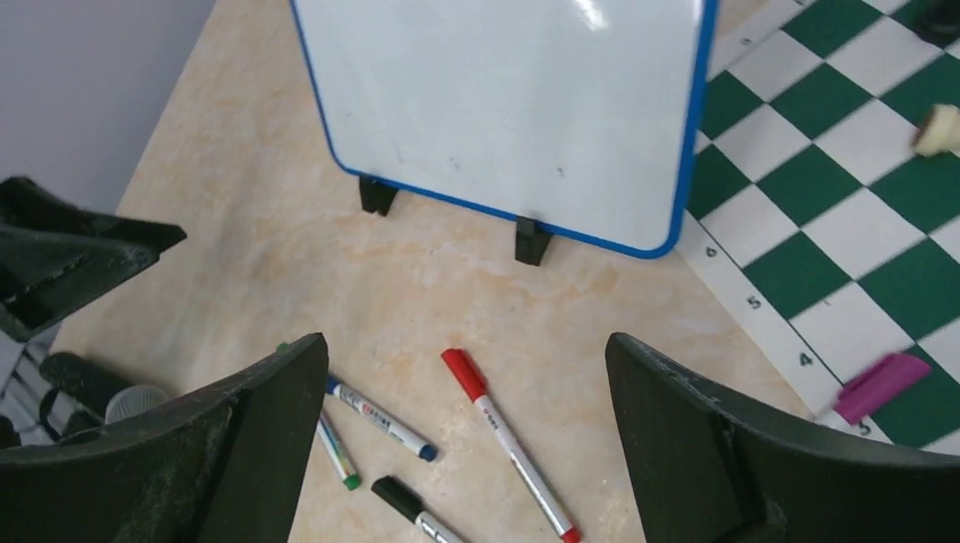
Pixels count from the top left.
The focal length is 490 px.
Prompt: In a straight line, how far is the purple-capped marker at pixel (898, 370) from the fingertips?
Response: 21.0 centimeters

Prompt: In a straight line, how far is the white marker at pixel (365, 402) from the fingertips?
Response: 23.8 centimeters

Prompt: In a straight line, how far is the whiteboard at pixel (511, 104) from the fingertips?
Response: 18.1 centimeters

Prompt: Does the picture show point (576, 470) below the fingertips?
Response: yes

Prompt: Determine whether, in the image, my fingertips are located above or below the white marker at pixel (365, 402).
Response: above

